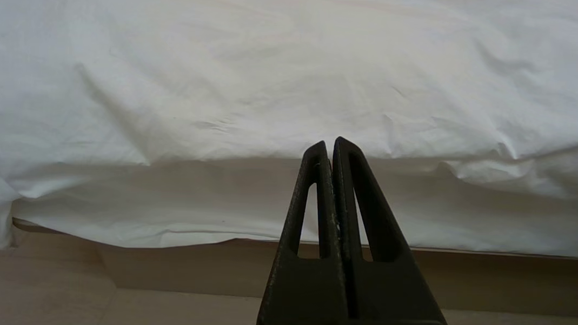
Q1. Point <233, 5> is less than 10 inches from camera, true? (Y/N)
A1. N

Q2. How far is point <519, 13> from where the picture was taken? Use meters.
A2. 0.431 meters

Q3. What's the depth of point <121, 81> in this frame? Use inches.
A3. 15.5 inches

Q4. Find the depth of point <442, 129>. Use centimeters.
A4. 38.2 centimeters

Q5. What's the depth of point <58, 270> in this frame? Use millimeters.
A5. 872 millimeters

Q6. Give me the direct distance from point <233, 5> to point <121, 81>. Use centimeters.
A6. 17.7 centimeters

